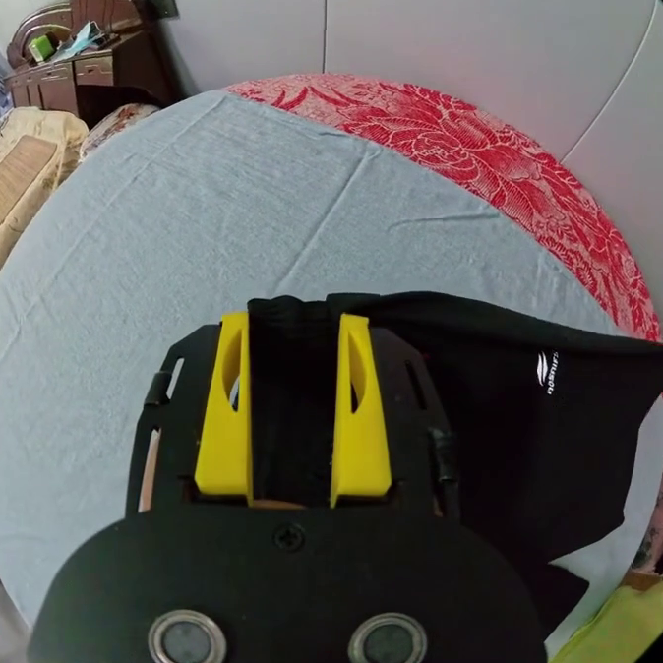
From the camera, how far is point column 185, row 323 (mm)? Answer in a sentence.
Point column 185, row 323 lies at roughly 295 mm from the camera.
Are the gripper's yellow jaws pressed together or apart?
They are apart.
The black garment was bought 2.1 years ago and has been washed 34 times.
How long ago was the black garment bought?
2.1 years ago
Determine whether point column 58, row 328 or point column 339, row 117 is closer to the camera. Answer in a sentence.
Between point column 58, row 328 and point column 339, row 117, the one closer to the camera is point column 58, row 328.
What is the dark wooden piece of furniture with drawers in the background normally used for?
It is normally used for storing belongings and setting things on top.
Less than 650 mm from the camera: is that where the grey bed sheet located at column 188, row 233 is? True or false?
true
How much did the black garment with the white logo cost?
The photo can't tell.
